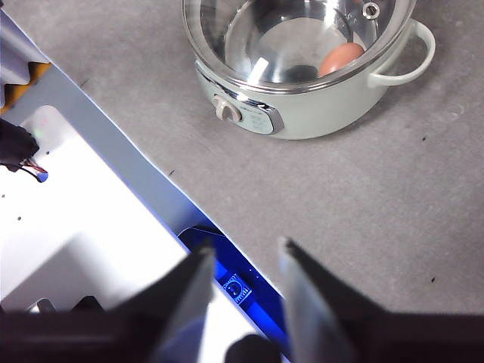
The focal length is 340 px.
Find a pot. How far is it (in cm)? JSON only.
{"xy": [280, 75], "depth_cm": 44.5}
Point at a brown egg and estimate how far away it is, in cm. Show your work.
Position in the image: (346, 52)
Opposite edges: (319, 69), (358, 45)
Apparent size = √((358 - 319)² + (69 - 45)²) = 46 px
True size ≈ 5.0 cm
Depth = focal length · true size / apparent size = 340 · 5.0 / 46 = 37.0 cm
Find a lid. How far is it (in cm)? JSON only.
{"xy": [266, 45], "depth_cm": 45.9}
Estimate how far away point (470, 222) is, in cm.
38.4
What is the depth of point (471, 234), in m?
0.38
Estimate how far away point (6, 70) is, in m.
1.37
